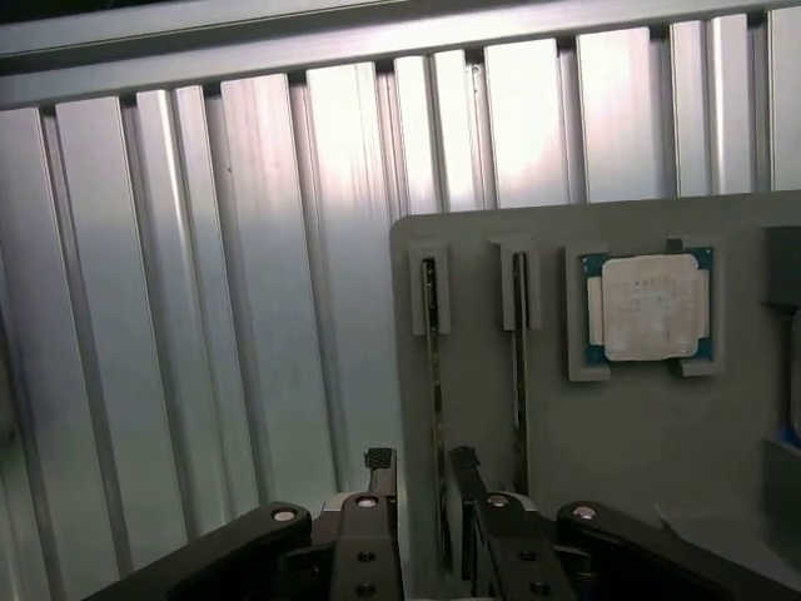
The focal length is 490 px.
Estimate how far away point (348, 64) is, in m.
0.221
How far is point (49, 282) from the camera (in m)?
0.237
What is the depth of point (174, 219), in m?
0.231
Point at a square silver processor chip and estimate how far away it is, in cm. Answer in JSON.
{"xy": [655, 294], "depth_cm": 20.0}
